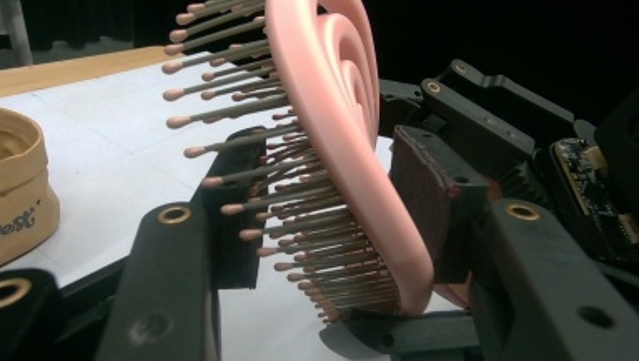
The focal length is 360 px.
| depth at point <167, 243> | 6.4 centimetres |
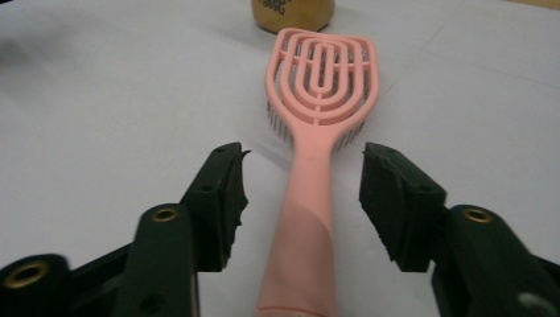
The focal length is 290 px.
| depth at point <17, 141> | 21.0 centimetres |
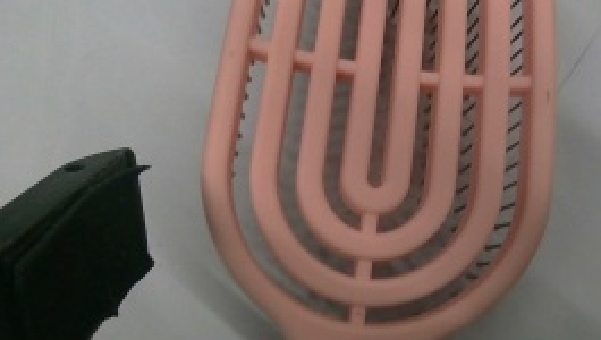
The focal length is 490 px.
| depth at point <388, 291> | 10.3 centimetres |
